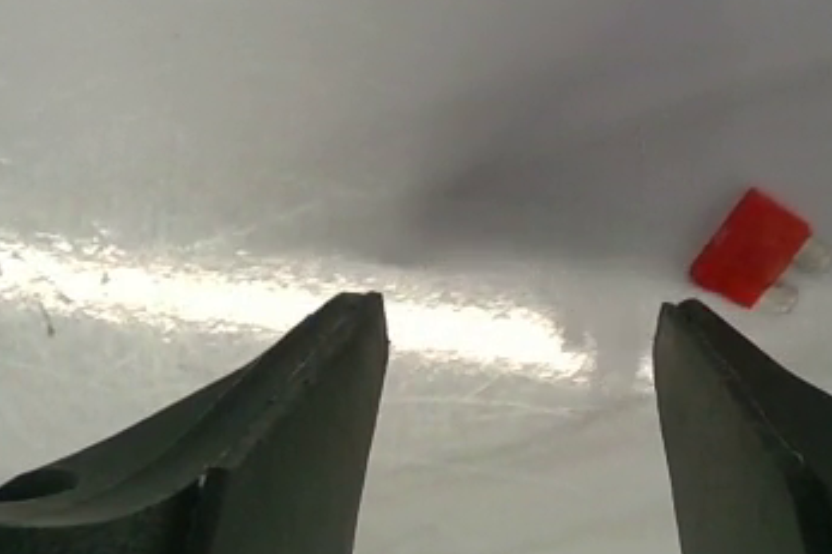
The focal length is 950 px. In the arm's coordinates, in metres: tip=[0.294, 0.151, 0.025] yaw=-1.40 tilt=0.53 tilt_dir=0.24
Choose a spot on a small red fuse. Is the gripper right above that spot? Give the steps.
Small red fuse: at (761, 238)
Going straight down, the gripper lands at: (507, 282)
Gap right in the picture ≈ 0.042 m
Gap up in the picture ≈ 0.008 m
Picture right, in the arm's axes = (cos(yaw), sin(yaw)) = (cos(-1.40), sin(-1.40)) = (0.170, -0.985)
Picture up, in the arm's axes = (-sin(yaw), cos(yaw)) = (0.985, 0.170)
Move = gap right × picture right + gap up × picture up = 0.042 × (0.170, -0.985) + 0.008 × (0.985, 0.170) = (0.015, -0.040) m
Goal = tip + move = (0.294, 0.151) + (0.015, -0.040) = (0.309, 0.111) m
Distance to move = √(0.015² + (-0.040)²) = 0.043 m
Lined up (within 0.02 m)? 0.043 ≥ 0.02, so no
